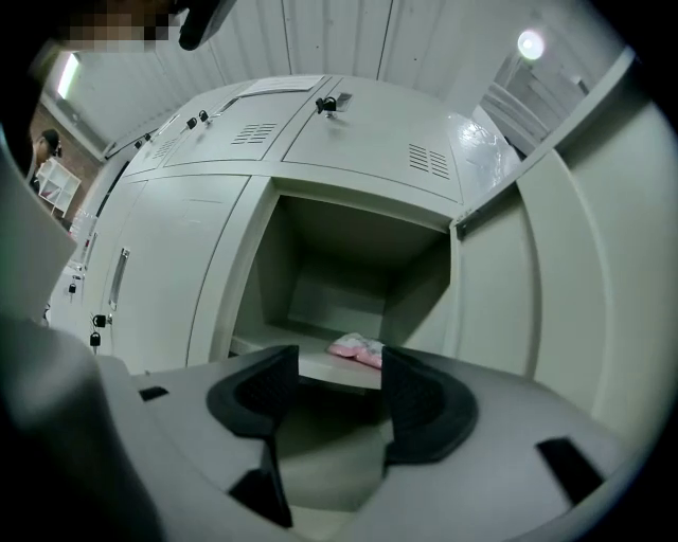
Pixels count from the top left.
How far does the point at (251, 200) lie from the point of view of this shot? Reply in plain English.
=> From the viewpoint of this photo, the point at (251, 200) is 16.8 cm away.
What depth does the camera see the point at (340, 286) at? Reply in plain English.
=> The distance between the lens and the point at (340, 286) is 55.6 cm.
What's the difference between how far the point at (398, 284) is and how far the point at (448, 199) is from the camera? Reply in plain English.
=> The distance from the camera to the point at (398, 284) minus the distance to the point at (448, 199) comes out to 28.2 cm.
Which is closer to where the photo was taken from, the point at (443, 263) or the point at (406, 205)? Reply in plain English.
=> Of the point at (443, 263) and the point at (406, 205), nearest the camera position is the point at (406, 205).
